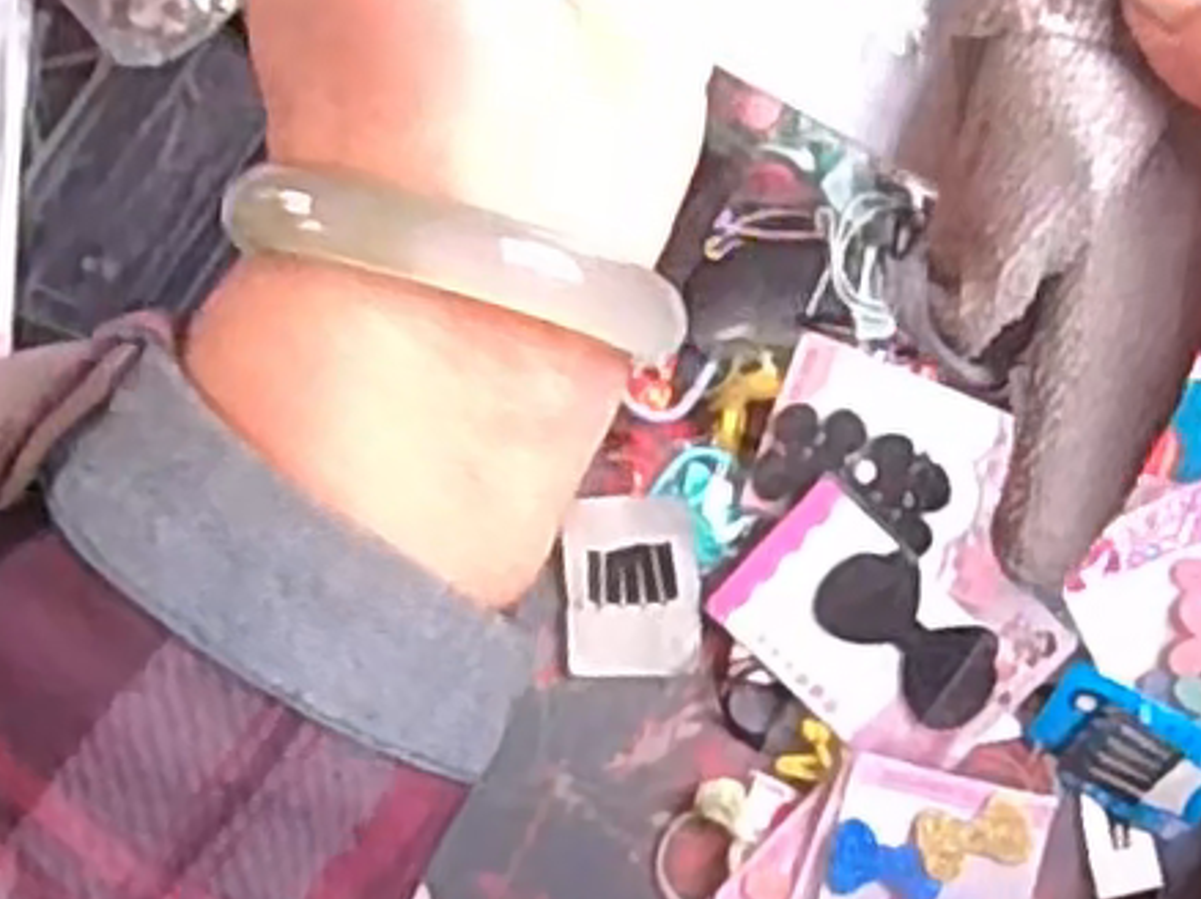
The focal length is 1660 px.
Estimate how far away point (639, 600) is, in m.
0.781
